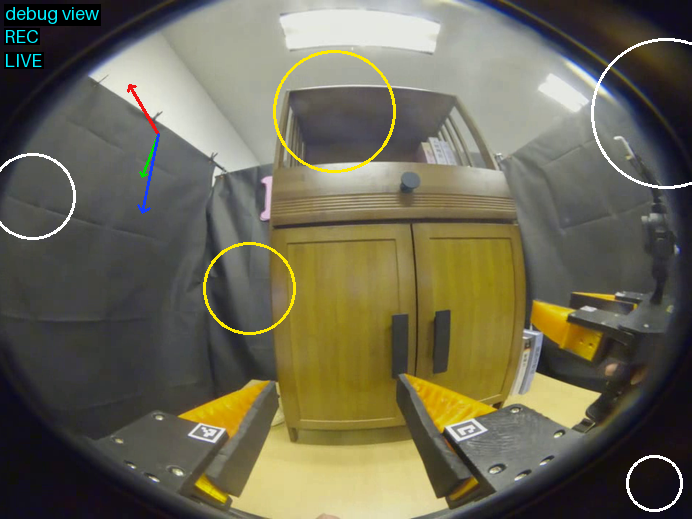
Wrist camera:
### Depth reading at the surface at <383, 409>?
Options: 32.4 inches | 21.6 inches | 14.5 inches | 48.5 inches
14.5 inches

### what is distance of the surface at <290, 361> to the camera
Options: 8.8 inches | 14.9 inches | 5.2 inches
14.9 inches

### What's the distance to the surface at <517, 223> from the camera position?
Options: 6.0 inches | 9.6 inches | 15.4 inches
15.4 inches

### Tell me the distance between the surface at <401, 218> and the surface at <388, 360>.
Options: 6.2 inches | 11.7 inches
11.7 inches

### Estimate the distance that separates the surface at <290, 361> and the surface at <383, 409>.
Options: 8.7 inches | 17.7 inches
8.7 inches

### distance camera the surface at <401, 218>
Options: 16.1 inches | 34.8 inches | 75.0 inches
16.1 inches

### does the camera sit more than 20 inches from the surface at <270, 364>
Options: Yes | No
Yes

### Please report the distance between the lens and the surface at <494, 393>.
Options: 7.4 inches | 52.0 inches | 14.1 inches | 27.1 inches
14.1 inches

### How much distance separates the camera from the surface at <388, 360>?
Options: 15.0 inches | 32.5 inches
15.0 inches

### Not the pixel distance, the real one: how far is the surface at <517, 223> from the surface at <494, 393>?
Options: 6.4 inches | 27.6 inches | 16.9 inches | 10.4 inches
16.9 inches

